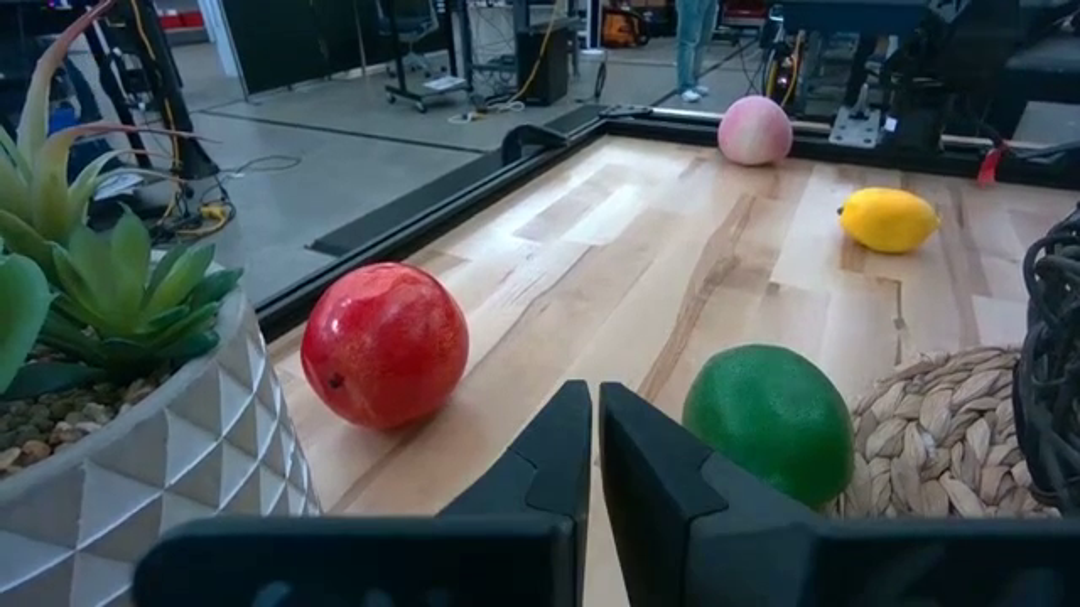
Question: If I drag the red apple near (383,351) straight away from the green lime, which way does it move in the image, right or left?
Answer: left

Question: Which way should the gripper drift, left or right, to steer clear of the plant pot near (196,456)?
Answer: right

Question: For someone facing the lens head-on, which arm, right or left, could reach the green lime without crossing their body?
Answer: left

